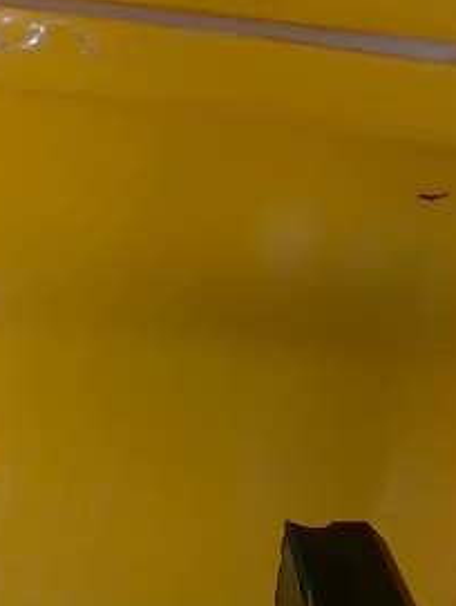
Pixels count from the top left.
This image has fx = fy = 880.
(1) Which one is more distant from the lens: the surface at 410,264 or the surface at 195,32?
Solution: The surface at 410,264, it's more distant.
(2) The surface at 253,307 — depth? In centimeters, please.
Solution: Its depth is about 25.1 cm.
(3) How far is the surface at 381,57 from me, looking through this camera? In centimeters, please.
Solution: The camera is 15.4 cm from the surface at 381,57.
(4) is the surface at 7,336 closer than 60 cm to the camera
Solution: Yes.
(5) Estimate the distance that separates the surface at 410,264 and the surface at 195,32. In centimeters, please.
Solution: Best guess: 12.6 cm.
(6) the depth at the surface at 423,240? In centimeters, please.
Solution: 25.0 cm.
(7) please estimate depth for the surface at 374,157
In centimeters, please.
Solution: Depth: 23.5 cm.
